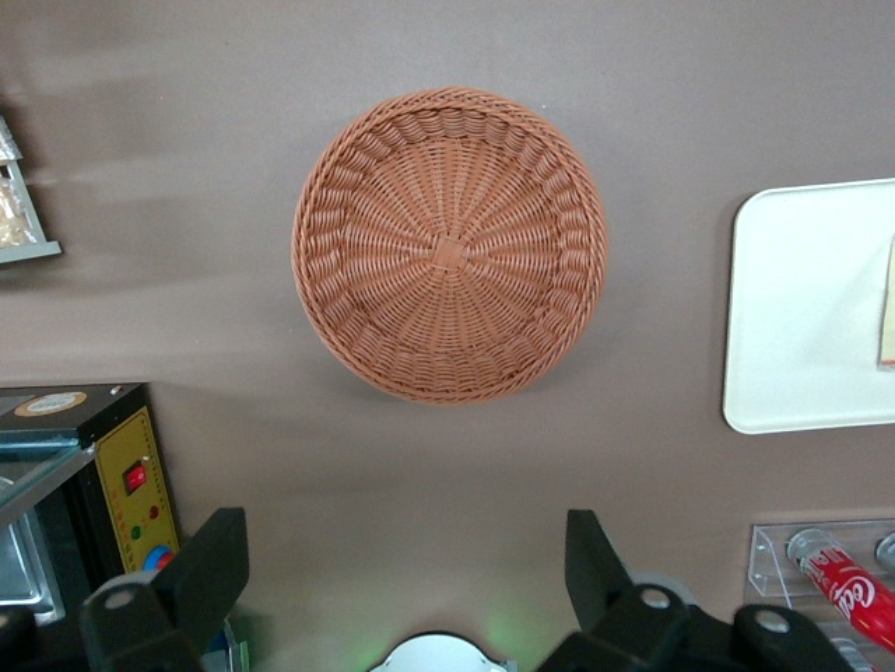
What planar move lines the claw up with the whole basket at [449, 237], no forward motion?
a: right by 1cm / up by 9cm
b: right by 1cm / down by 9cm
Answer: a
remaining gripper advance to the whole basket?
a: 40cm
b: 26cm
Answer: a
